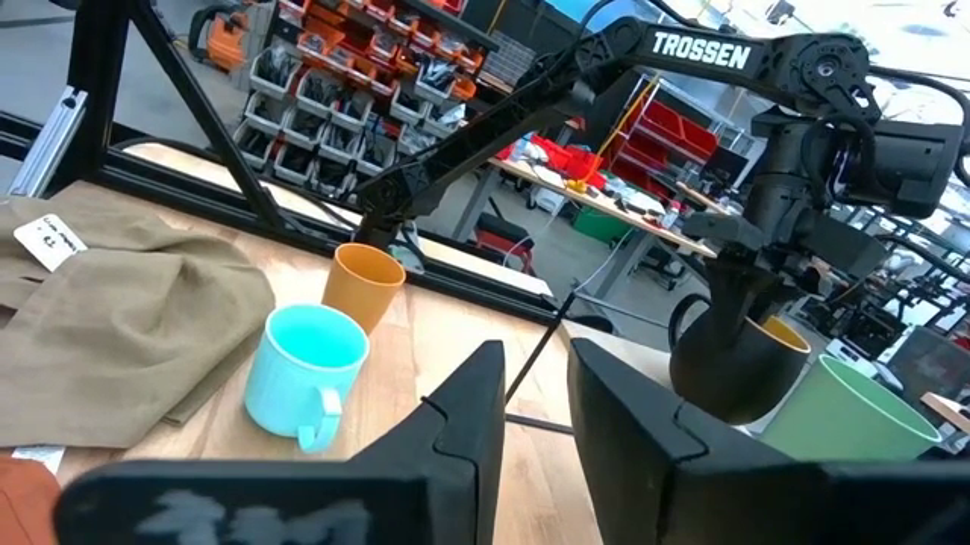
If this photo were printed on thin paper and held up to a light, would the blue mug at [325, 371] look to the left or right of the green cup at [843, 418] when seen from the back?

right

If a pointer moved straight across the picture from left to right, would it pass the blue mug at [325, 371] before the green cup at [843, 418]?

yes

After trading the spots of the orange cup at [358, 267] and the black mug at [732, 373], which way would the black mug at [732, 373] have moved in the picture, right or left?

left

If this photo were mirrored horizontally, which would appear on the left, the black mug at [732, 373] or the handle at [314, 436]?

the black mug

